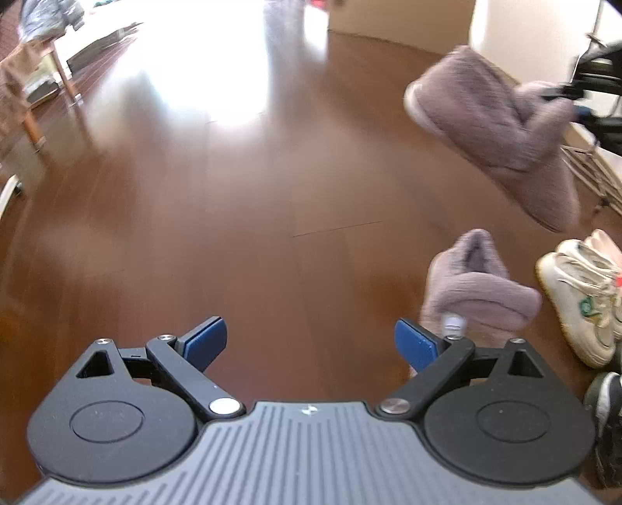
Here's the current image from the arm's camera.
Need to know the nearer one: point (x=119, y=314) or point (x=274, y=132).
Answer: point (x=119, y=314)
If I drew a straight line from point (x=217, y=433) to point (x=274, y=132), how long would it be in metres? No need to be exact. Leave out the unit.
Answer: 0.65
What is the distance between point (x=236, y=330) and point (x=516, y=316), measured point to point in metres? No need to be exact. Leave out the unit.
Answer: 0.35
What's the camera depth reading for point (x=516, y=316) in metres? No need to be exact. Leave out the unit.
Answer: 0.27
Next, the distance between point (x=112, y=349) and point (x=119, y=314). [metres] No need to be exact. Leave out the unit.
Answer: 0.37
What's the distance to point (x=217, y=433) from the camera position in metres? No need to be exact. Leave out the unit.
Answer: 0.05
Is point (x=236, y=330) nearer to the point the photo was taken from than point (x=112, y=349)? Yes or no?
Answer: no
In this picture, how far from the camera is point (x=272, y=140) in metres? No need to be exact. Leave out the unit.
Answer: 0.59
